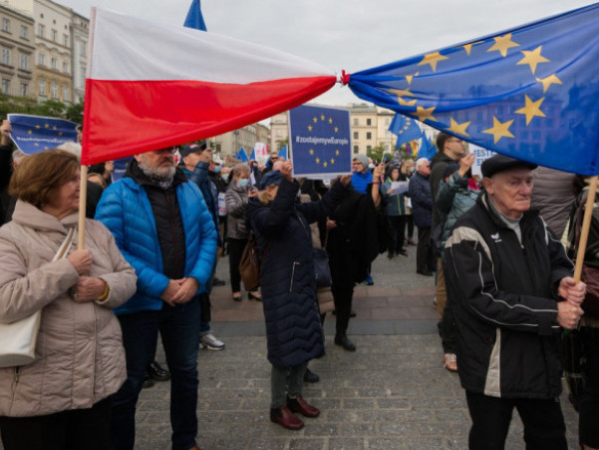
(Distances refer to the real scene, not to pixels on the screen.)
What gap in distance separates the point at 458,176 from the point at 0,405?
11.6ft

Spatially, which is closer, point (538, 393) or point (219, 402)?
point (538, 393)

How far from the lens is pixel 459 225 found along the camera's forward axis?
2.49 meters

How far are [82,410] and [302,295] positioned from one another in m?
1.77

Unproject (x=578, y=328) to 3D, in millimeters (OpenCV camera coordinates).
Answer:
(1840, 684, 3202)

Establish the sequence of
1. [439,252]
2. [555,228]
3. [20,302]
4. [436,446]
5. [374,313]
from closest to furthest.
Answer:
[20,302], [436,446], [555,228], [439,252], [374,313]

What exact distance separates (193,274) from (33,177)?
45.5 inches

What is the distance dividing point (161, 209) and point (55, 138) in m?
2.85

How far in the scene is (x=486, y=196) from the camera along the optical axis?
2543 millimetres

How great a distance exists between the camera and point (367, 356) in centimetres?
519

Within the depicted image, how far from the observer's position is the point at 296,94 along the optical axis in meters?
2.66

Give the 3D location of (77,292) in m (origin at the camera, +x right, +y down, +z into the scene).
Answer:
(-1.03, 0.31, 2.42)

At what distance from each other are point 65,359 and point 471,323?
1.91 metres

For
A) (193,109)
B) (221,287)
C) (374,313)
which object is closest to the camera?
(193,109)

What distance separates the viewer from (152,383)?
4.71 metres

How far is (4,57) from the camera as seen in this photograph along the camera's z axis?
55004mm

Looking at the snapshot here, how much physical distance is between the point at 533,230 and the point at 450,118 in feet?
2.38

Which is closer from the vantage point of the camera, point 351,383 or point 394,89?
point 394,89

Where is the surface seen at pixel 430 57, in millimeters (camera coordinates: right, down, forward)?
(676, -866, 2564)

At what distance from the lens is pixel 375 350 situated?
535 cm

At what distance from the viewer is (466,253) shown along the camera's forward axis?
2.37 meters

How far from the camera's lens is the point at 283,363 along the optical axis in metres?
3.73
